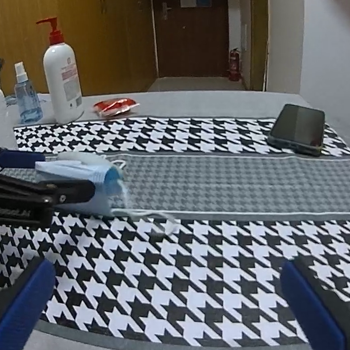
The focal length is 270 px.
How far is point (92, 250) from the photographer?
0.213 meters

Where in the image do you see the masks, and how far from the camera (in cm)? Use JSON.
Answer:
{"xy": [109, 179], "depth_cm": 22.9}

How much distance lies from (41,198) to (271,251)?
17.4 centimetres

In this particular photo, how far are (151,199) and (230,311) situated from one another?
139 millimetres

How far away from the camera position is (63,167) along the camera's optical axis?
9.34 inches

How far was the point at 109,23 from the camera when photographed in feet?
6.434

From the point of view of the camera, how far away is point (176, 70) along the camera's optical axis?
3791 millimetres

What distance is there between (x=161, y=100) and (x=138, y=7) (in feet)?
9.306

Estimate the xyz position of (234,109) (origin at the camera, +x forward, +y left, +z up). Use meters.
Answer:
(0.471, -0.108, 0.118)

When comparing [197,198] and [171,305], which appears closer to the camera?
[171,305]

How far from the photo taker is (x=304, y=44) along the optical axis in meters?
1.090

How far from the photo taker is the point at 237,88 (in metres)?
3.217

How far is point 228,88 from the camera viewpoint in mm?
3228

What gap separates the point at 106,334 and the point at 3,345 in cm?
10.5

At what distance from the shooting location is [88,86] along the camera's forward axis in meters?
1.713

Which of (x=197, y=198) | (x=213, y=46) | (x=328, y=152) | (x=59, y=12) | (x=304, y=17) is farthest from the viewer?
(x=213, y=46)

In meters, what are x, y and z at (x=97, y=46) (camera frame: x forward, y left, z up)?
(1.793, 0.562, 0.950)

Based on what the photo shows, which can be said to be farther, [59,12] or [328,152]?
[59,12]
